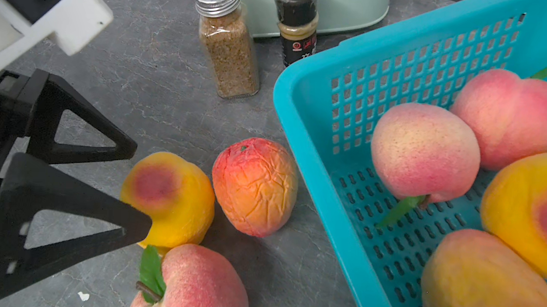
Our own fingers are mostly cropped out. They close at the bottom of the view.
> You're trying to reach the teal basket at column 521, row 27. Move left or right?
Right.
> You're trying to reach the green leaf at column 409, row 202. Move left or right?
Right.
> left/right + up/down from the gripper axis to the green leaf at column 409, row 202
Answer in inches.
Right: 4.4 inches, down: 1.9 inches.
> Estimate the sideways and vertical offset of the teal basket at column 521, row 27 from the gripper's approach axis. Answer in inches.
Right: 8.5 inches, up: 2.2 inches.
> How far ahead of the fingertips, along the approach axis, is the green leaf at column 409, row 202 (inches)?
About 4.3 inches.
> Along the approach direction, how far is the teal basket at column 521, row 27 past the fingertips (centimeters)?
About 18.8 centimeters.
